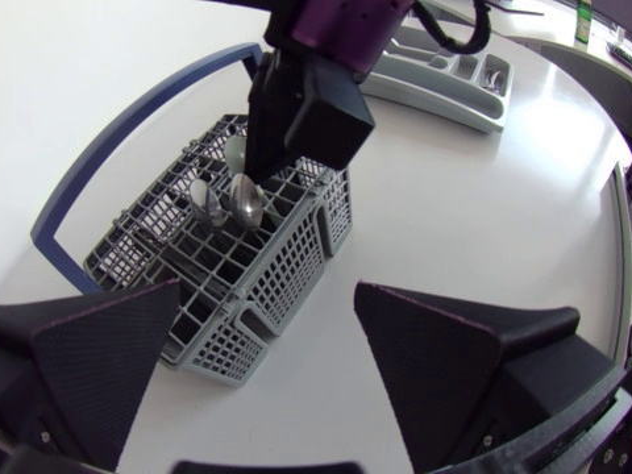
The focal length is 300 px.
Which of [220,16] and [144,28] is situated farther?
[220,16]

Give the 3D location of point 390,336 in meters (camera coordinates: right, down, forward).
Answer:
(0.025, 0.032, 0.092)

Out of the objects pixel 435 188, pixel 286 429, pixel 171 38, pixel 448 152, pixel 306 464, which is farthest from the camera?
pixel 171 38

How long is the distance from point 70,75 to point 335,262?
0.59 meters

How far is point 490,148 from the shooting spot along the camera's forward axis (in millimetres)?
434

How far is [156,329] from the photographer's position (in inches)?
3.23

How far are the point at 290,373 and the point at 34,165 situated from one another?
1.903 feet

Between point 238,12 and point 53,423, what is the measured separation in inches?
33.02

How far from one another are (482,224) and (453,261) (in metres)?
0.08

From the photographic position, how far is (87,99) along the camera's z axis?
41.9cm

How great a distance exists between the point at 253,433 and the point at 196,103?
65.2 cm

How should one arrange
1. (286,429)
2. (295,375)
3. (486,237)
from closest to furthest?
(286,429) → (295,375) → (486,237)

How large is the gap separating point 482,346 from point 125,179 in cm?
60.4

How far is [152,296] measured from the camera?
80mm

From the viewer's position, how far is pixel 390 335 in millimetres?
91

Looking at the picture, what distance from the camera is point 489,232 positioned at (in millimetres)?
353

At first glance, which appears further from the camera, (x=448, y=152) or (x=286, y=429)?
(x=448, y=152)

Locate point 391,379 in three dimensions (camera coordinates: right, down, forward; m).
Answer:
(0.027, 0.047, 0.089)

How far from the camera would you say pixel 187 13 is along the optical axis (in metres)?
0.52

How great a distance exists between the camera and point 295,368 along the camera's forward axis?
0.961 ft

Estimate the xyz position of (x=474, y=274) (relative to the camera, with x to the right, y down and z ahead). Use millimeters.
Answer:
(194, 48, 326)

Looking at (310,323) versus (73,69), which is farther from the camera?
(73,69)

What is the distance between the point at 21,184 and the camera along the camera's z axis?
1.159 ft
